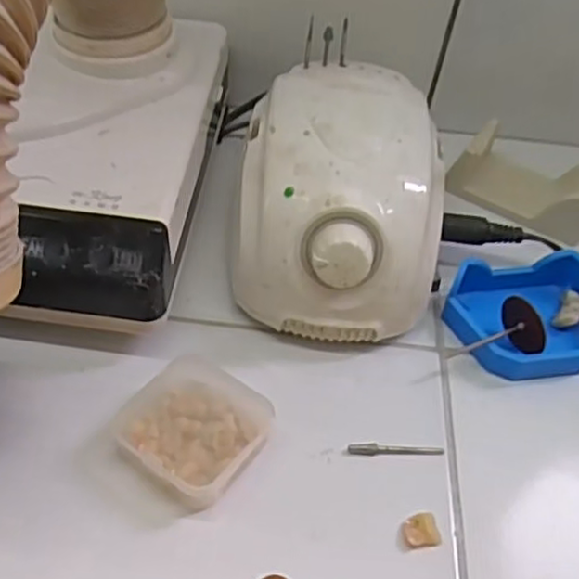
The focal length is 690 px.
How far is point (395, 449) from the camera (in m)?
0.310
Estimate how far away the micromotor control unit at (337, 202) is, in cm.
36.0
